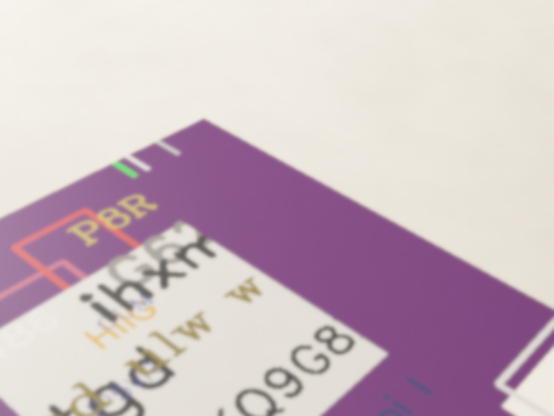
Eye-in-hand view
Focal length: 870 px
the book at (246, 321) distance to camera (cm):
19.2
point (525, 405) z distance from camera (cm):
17.4
measured depth of point (96, 283) (cm):
20.1
